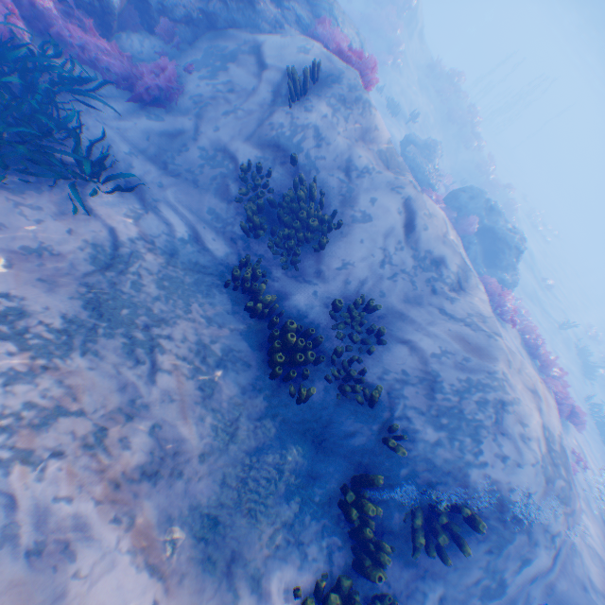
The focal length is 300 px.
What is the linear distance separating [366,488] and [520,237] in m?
15.2

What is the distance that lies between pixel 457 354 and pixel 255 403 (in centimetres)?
410

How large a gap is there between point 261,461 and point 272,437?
437 mm

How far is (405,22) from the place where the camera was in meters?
23.1

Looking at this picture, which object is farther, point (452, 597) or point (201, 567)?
point (452, 597)

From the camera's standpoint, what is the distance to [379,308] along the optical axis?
22.1 feet

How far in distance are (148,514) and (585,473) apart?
13.2 metres

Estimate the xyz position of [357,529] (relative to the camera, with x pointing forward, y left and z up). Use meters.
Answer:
(4.55, -0.83, -3.42)

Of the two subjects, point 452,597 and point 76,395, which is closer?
point 76,395

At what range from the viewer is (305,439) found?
17.5ft

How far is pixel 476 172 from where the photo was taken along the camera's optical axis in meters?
25.3

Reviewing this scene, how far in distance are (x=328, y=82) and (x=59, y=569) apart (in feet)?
32.4

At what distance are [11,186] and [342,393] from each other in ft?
22.6

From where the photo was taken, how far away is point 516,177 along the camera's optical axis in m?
42.3

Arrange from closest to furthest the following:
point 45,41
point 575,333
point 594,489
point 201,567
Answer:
point 201,567, point 45,41, point 594,489, point 575,333

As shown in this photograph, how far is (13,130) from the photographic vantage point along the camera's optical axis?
515cm

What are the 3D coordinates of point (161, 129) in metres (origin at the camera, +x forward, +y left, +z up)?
(7.38, 3.45, 4.23)

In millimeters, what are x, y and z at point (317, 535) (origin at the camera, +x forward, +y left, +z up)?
(4547, -220, -3503)

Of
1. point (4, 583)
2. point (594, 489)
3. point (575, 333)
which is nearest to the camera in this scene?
point (4, 583)

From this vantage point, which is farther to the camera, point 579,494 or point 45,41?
point 579,494

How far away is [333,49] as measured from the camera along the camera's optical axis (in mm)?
9555

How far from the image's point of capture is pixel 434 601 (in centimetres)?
487

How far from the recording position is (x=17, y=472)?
3154 millimetres
